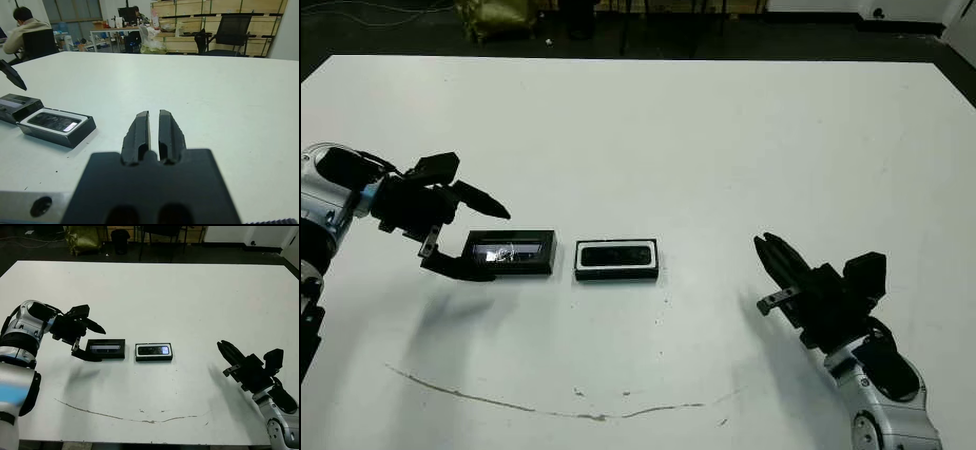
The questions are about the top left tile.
> The box at column 58, row 126 is how far from the spot at column 134, row 48? In meters, please. Format: JSON
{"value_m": 4.05}
> Tell which is farther away: the box at column 58, row 126 or the person at column 19, row 36. Format: JSON
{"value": "person"}
> Give the 3D distance separating the spot at column 112, row 25 and the person at column 19, row 36. In meters, please. Format: JSON
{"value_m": 2.56}
> Tell me the distance between the camera and the spot at column 134, row 48. In meters, please. Format: JSON
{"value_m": 3.73}
> Estimate how far from the lens the spot at column 50, row 16 is. In meters, please. Format: JSON
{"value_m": 3.61}
> the depth at the spot at column 83, row 29? In meters, please. Format: JSON
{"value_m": 4.49}
> Is it the spot at column 234, row 165 or the spot at column 285, row 32 that's farther from the camera? Format: JSON
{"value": "spot at column 285, row 32"}
> The spot at column 184, row 104 is it farther from camera than the spot at column 112, row 25? Format: JSON
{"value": false}
